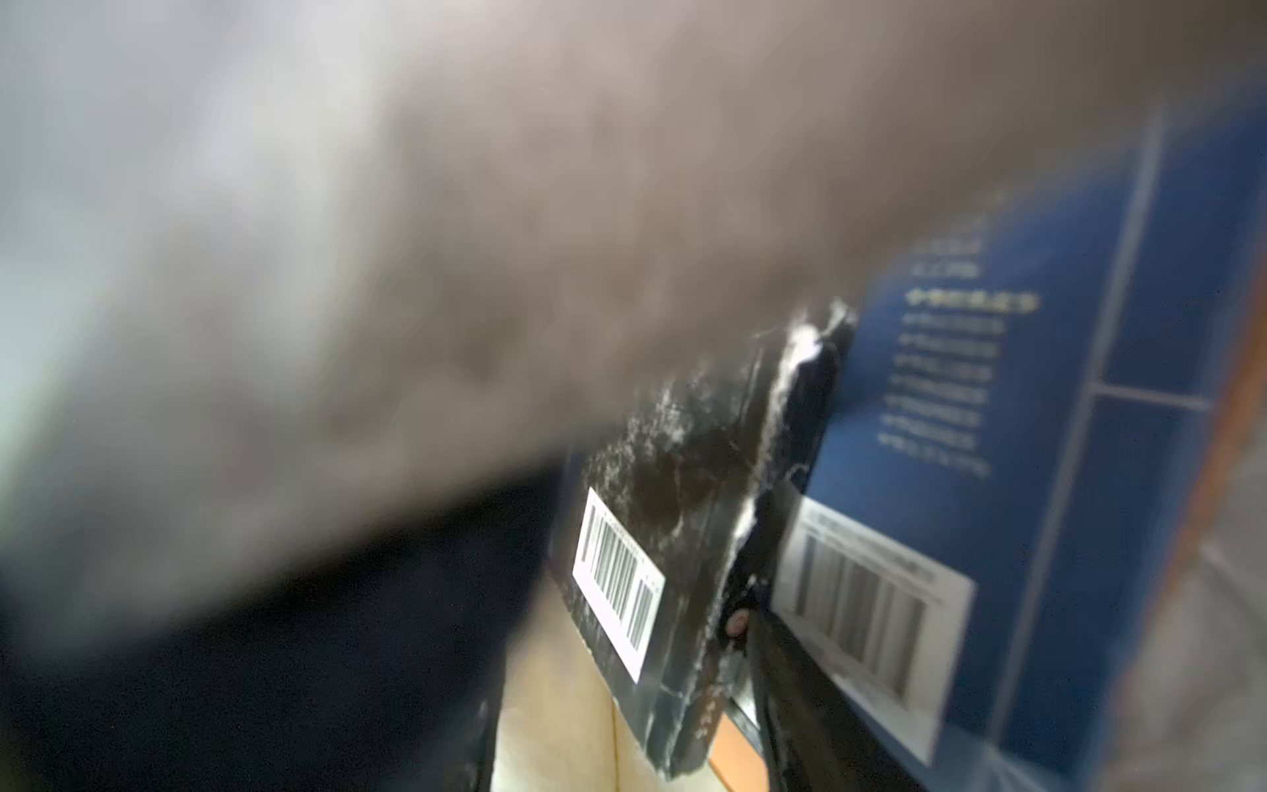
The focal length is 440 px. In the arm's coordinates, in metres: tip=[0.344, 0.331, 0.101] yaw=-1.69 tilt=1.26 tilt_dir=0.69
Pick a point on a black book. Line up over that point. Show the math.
Black book: at (684, 534)
Spot straight below the gripper: (663, 637)
Error right in the image ~ 0.006 m
Error up in the image ~ 0.021 m
Image right, in the arm's axes = (cos(yaw), sin(yaw)) = (cos(-1.69), sin(-1.69)) = (-0.119, -0.993)
Image up, in the arm's axes = (-sin(yaw), cos(yaw)) = (0.993, -0.119)
Move = error right * image right + error up * image up = 0.006 * (-0.119, -0.993) + 0.021 * (0.993, -0.119) = (0.020, -0.008) m
Goal = tip + move = (0.344, 0.331) + (0.020, -0.008) = (0.364, 0.323) m
Distance to move = sqrt(0.020**2 + (-0.008)**2) = 0.022 m
Lined up before the move (within 0.02 m)? 0.022 >= 0.02, so no
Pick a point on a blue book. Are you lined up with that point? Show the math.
Blue book: at (1029, 425)
Spot straight below the gripper: (663, 637)
Error right in the image ~ 0.061 m
Error up in the image ~ 0.037 m
Image right, in the arm's axes = (cos(yaw), sin(yaw)) = (cos(-1.69), sin(-1.69)) = (-0.119, -0.993)
Image up, in the arm's axes = (-sin(yaw), cos(yaw)) = (0.993, -0.119)
Move = error right * image right + error up * image up = 0.061 * (-0.119, -0.993) + 0.037 * (0.993, -0.119) = (0.029, -0.065) m
Goal = tip + move = (0.344, 0.331) + (0.029, -0.065) = (0.373, 0.266) m
Distance to move = sqrt(0.029**2 + (-0.065)**2) = 0.071 m
Lined up (within 0.02 m)? 0.071 >= 0.02, so no
